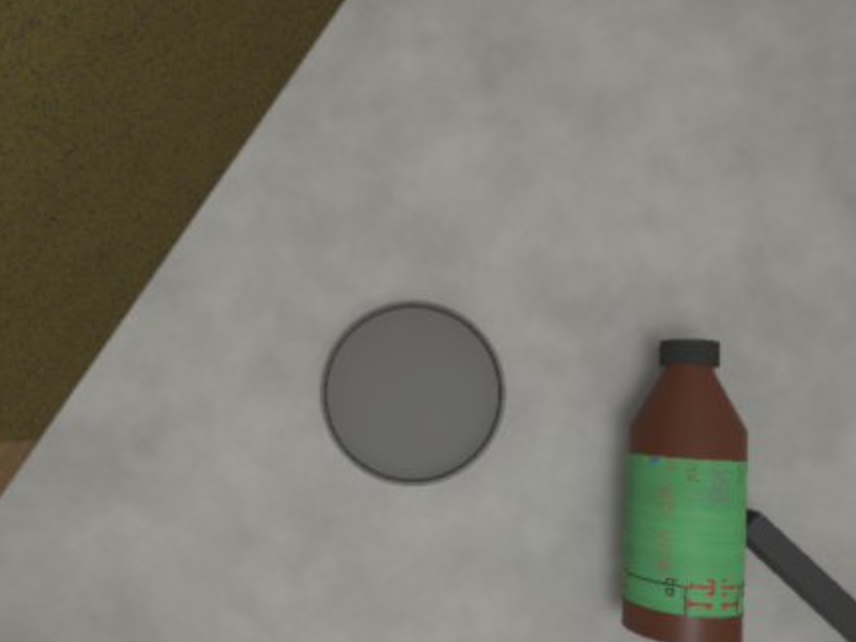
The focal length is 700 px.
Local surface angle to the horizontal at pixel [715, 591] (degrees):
10°
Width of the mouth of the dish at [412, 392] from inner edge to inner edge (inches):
3.9in
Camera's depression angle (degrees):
82°
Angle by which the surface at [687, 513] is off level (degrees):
19°
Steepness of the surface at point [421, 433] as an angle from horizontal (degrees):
0°
